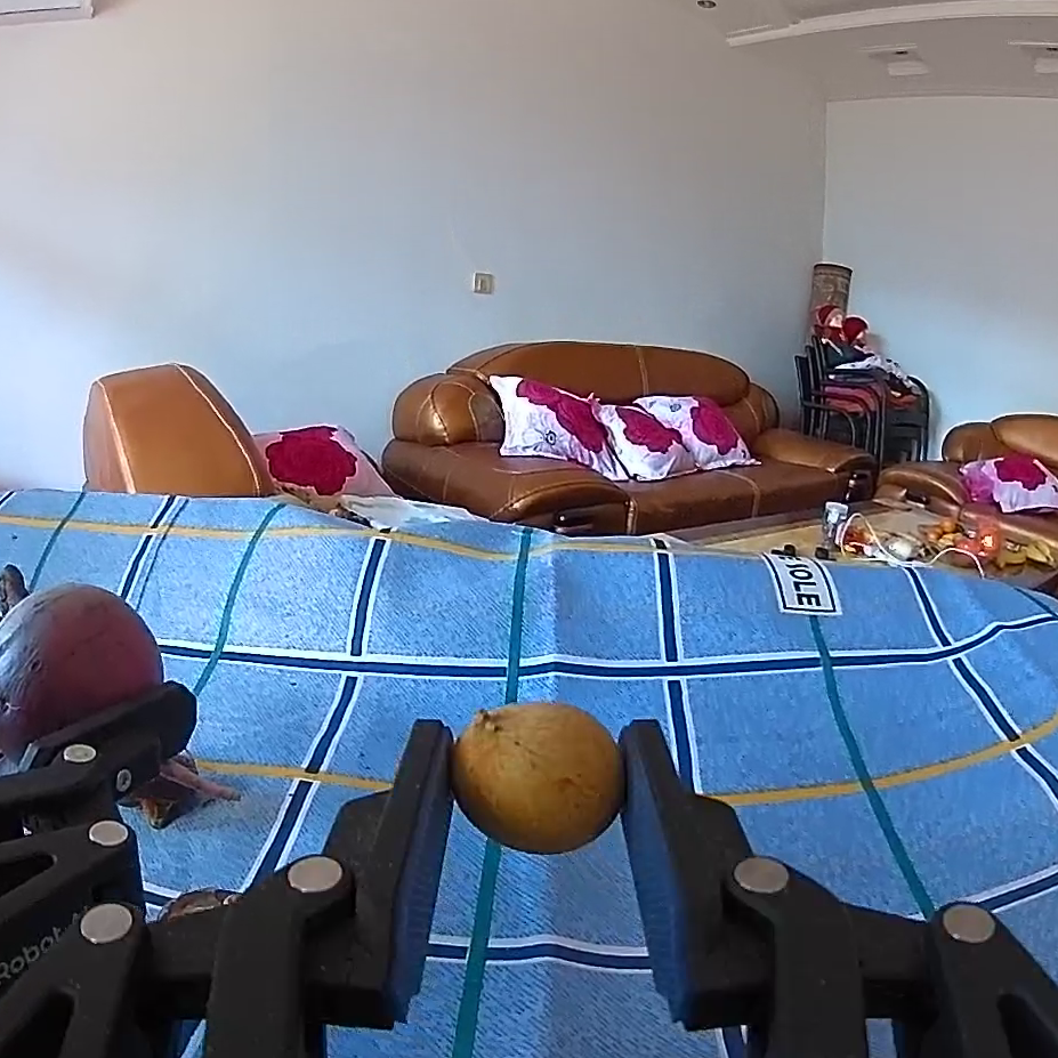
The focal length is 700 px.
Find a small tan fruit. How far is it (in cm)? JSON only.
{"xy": [536, 770], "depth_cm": 10.4}
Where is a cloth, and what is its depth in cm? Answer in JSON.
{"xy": [955, 719], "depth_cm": 28.1}
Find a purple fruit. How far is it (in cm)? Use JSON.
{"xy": [67, 652], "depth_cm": 13.3}
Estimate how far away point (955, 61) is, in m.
2.60
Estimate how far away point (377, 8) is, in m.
2.12
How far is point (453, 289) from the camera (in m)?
2.75
